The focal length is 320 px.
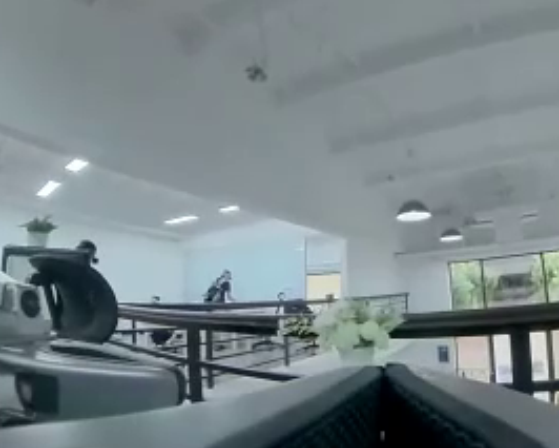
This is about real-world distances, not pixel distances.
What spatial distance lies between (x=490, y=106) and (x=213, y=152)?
12.141 ft

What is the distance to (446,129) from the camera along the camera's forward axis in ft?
13.122

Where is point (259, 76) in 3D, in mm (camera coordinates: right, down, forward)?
(-208, -1186, 2543)

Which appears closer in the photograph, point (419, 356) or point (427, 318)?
point (427, 318)

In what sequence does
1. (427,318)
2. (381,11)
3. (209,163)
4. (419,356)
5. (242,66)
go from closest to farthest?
(427,318) < (381,11) < (242,66) < (209,163) < (419,356)

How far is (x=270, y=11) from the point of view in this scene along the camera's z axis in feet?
8.864

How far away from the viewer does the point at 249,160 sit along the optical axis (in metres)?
4.345

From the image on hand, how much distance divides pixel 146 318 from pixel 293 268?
4528 mm

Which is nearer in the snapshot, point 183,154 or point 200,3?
point 200,3

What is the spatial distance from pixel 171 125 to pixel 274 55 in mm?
1317

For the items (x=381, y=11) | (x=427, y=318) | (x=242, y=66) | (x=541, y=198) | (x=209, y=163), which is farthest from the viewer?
(x=541, y=198)

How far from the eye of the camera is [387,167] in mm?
5388

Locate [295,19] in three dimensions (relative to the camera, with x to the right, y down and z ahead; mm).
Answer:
(45, -1931, 2788)

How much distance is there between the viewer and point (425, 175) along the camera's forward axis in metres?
5.137

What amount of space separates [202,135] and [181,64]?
2.711 ft

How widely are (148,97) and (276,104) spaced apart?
165.3cm

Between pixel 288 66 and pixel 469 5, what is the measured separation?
79.75 inches

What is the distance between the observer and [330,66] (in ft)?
11.105

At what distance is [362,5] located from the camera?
2510 millimetres

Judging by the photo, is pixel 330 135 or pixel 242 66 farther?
pixel 330 135

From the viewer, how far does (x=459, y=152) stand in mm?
4588

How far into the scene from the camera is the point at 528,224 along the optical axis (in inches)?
187.18

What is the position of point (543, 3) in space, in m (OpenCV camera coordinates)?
(2.284, -2.149, 1.903)
